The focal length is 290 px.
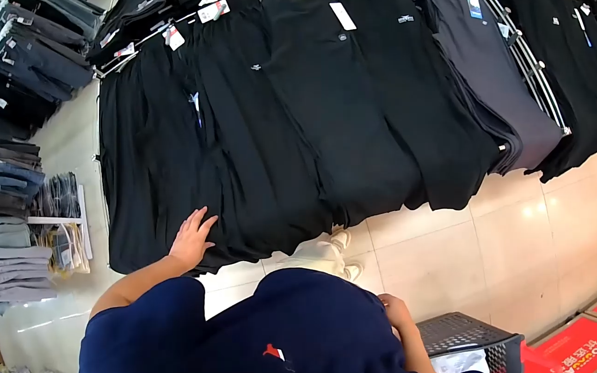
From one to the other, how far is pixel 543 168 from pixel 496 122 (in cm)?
46.9

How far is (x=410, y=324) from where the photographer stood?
22.49 inches

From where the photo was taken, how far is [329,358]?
27.1 cm

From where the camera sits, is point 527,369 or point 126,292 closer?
point 126,292

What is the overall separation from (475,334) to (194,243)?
3.661 ft

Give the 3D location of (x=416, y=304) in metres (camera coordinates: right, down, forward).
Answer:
(0.656, 0.648, 1.392)

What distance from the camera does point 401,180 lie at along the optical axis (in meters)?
0.63

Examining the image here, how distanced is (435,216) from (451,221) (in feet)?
0.34

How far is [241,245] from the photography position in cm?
67.6

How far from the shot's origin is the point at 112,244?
0.73m

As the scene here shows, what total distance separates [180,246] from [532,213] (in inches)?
71.77

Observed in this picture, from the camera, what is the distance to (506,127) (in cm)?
65.2

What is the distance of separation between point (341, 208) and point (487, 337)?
858 mm

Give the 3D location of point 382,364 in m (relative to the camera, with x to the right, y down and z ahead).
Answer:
(0.102, 0.219, 0.291)

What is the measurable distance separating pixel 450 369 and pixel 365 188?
0.91 metres

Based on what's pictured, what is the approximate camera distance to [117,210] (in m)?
0.75

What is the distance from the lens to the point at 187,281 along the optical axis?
322 millimetres

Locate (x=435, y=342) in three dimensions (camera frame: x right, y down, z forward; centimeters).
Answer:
(57.8, 64.9, 97.1)

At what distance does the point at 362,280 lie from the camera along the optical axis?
1.38 m
